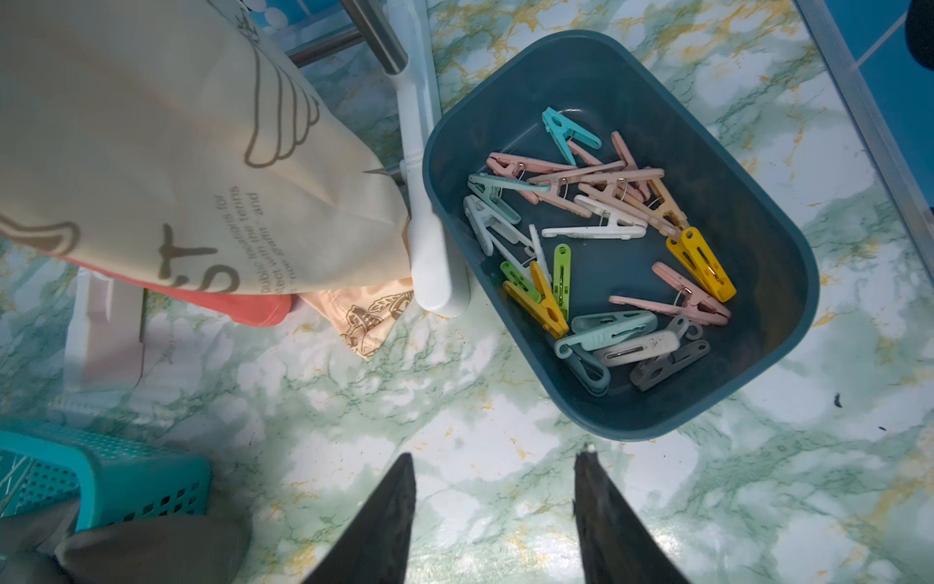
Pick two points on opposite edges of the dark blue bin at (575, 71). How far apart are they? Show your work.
Physical size ≈ 24.5 cm
Edge pixels: (488, 78), (735, 390)
Size in the image = √((735 − 488)² + (390 − 78)²) = 398 px
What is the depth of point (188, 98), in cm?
11.7
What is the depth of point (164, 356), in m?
0.341
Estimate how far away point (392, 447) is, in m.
0.272
